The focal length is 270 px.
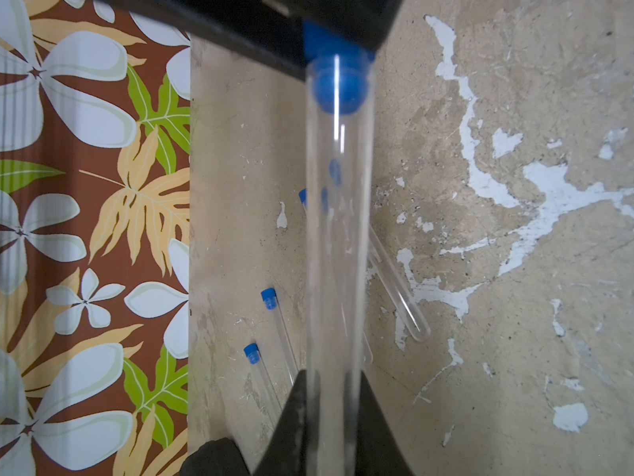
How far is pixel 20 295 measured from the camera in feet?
1.372

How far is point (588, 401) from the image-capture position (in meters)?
0.126

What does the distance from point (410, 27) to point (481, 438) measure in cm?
26.9

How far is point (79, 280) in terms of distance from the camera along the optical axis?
1.514 feet

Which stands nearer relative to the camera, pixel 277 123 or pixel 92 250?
pixel 277 123

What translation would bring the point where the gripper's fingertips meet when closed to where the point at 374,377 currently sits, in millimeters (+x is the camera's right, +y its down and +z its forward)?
(43, 59, 124)

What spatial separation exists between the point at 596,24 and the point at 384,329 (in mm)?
208

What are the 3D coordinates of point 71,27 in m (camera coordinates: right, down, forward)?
(-0.404, -0.326, 0.459)

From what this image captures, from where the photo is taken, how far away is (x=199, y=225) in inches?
20.29

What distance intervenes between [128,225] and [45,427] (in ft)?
1.018

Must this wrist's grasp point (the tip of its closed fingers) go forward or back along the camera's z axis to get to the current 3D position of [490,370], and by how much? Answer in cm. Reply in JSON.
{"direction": "forward", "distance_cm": 6.2}

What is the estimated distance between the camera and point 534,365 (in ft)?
0.464

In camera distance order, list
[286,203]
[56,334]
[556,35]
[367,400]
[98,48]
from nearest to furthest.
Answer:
[367,400] < [556,35] < [286,203] < [56,334] < [98,48]

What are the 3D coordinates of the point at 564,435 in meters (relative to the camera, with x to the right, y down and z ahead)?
(0.128, 0.096, 0.132)

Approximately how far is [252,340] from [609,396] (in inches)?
13.29

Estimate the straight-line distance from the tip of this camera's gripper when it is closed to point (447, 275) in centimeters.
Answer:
11.9

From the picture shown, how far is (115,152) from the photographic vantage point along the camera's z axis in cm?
49.5

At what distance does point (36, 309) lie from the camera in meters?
0.429

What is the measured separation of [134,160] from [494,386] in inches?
24.09

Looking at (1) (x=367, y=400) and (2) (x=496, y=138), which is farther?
(2) (x=496, y=138)

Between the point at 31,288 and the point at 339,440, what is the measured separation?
563 millimetres

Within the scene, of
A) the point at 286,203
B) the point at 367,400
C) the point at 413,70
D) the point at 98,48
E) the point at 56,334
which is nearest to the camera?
the point at 367,400

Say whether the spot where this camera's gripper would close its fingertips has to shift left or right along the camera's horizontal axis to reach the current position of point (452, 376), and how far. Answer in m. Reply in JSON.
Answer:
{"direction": "right", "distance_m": 0.085}

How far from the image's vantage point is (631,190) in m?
0.115

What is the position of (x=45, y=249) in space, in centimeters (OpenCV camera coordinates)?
(-41.8, 1.7, 43.6)

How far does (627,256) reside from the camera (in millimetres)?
116
